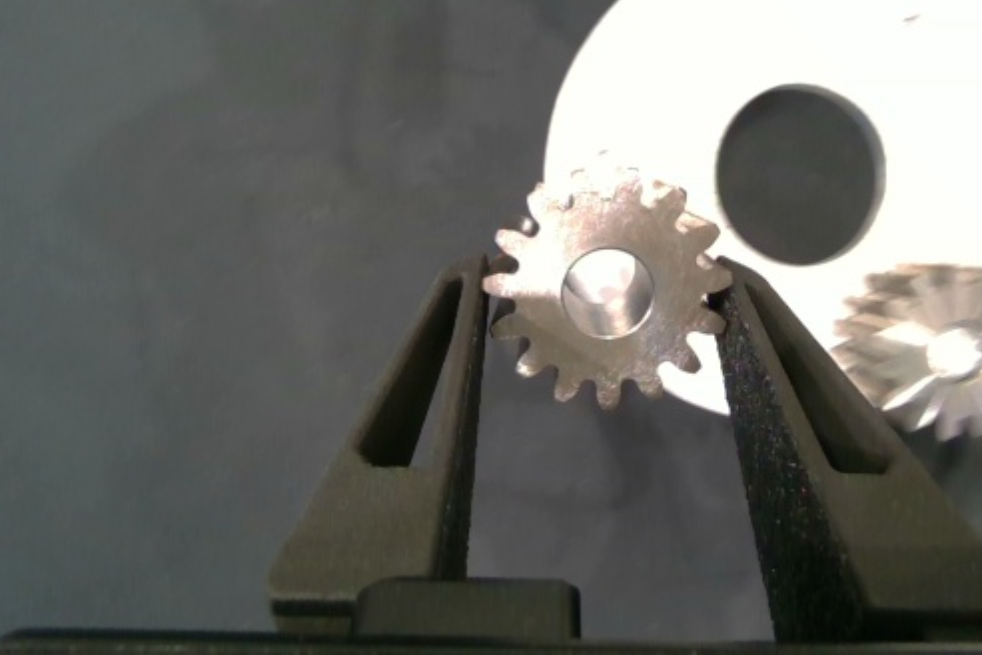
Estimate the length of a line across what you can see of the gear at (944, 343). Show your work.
True span: about 4.2 cm
Opposite edges: (944, 266), (944, 438)
Span in the image = 438 - 266 = 172 px
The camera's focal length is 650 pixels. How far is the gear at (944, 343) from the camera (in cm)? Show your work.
Depth = focal length * true span / span in the image = 650 * 4.2 / 172 = 15.9 cm
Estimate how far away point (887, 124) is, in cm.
17.7
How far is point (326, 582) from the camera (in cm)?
6.5
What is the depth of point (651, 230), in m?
0.106
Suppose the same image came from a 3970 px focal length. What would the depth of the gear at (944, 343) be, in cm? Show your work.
Depth = focal length * true span / span in the image = 3970 * 4.2 / 172 = 96.9 cm
